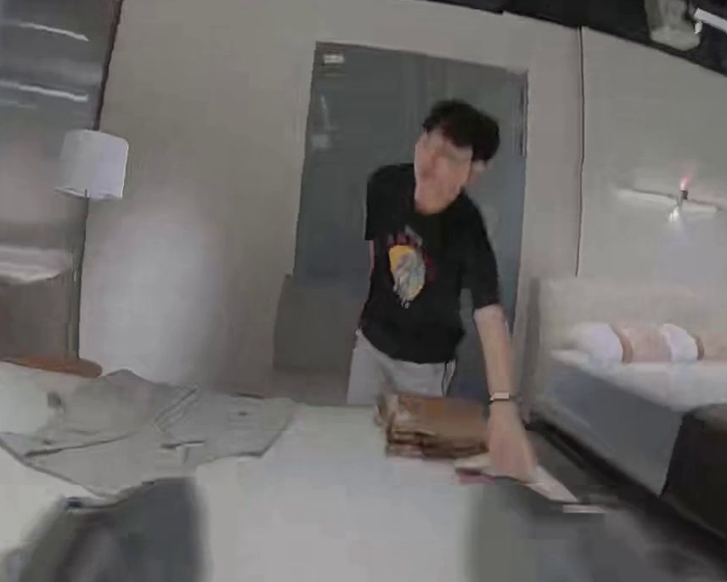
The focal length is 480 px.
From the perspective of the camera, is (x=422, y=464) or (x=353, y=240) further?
(x=353, y=240)

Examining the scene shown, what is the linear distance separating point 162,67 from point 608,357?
3.274 meters

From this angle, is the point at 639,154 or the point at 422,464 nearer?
the point at 422,464

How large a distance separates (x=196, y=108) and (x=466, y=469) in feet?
8.834

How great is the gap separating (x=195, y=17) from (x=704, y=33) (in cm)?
420.4

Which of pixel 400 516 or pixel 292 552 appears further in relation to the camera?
pixel 400 516

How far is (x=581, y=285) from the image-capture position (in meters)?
2.942

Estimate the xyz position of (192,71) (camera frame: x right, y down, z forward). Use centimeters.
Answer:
(-110.0, -141.0, 277.5)

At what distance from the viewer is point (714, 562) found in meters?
1.220

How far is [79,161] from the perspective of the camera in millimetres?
1971

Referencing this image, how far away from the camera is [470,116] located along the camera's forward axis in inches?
47.19

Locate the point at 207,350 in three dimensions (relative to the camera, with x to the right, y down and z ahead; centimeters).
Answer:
(-95.9, 37.2, 286.7)

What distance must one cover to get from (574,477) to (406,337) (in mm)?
1325

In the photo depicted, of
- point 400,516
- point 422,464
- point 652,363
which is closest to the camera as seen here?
point 400,516

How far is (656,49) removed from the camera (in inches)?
122.58

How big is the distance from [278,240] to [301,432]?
191.8 centimetres

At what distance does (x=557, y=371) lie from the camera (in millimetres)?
2692

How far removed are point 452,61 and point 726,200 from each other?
8.348 feet

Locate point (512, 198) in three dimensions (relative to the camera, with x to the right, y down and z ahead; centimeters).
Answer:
(98.7, -60.4, 305.7)

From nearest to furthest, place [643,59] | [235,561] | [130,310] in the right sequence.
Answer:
[235,561], [130,310], [643,59]

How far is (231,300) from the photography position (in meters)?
2.873

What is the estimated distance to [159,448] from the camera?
900mm

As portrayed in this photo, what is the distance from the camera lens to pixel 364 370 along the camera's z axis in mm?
1684
